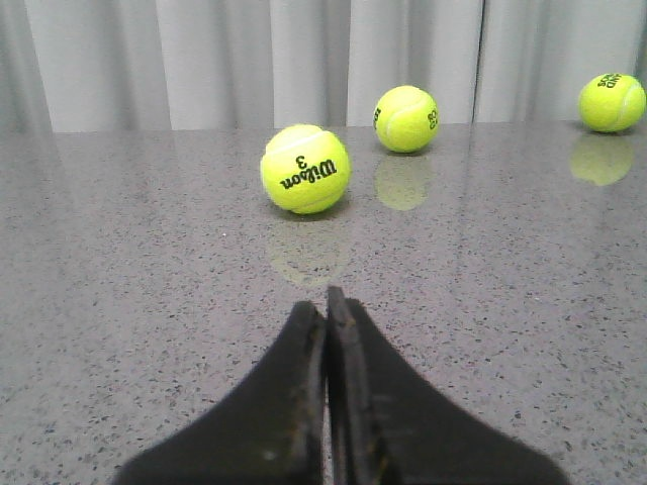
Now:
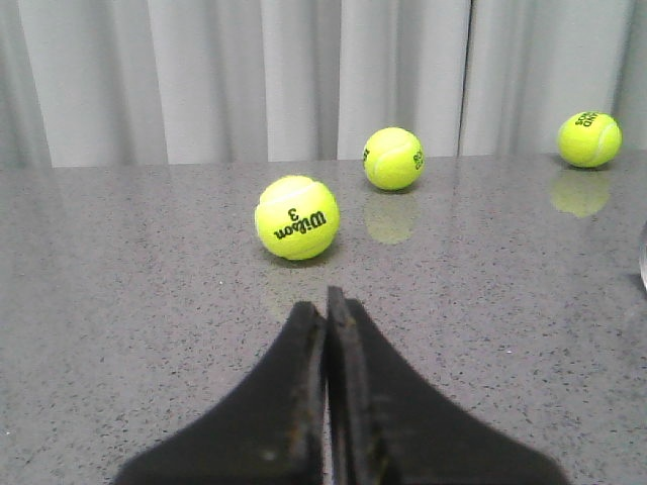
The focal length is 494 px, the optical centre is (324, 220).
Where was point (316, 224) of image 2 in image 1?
[326, 173]
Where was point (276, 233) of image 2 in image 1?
[283, 183]
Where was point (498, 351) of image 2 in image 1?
[525, 297]
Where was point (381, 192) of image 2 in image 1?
[393, 154]
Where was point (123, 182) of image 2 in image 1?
[125, 146]
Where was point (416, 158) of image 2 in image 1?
[430, 117]
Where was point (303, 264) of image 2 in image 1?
[311, 218]
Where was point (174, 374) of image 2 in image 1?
[172, 317]
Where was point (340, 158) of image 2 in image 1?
[349, 124]
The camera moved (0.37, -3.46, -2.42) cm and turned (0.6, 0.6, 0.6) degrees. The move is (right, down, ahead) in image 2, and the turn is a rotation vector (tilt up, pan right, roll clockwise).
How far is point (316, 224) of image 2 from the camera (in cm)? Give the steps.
Match in image 1: (326, 173)
Lens distortion: small
Without the rotation = (326, 173) rotated by (-0.6, -0.6, -0.6) degrees = (320, 178)
Shift in y = 178 - 224 = -46 px
Pixels from centre = 178 - 220 = -42 px
Depth = (focal length * move down - pixels from centre * move ahead) / shift = (494 * (-3.46) - (-42) * (-2.42)) / (-46) = (-1709.24 - 101.64) / (-46) = -1810.88 / (-46) = 39.4 cm
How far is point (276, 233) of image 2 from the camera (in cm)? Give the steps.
Match in image 1: (283, 183)
Lens distortion: small
Without the rotation = (283, 183) rotated by (-0.6, -0.6, -0.6) degrees = (277, 189)
Shift in y = 189 - 233 = -44 px
Pixels from centre = 189 - 220 = -31 px
Depth = (focal length * move down - pixels from centre * move ahead) / shift = (494 * (-3.46) - (-31) * (-2.42)) / (-44) = (-1709.24 - 75.02) / (-44) = -1784.26 / (-44) = 40.6 cm
